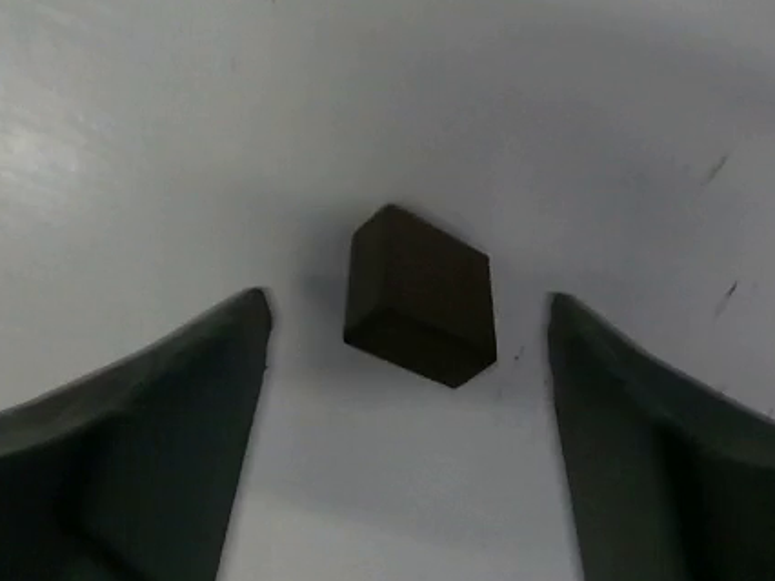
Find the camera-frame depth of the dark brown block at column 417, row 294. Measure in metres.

Approx. 0.150 m

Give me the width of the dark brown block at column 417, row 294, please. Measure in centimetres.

Approx. 3.5 cm

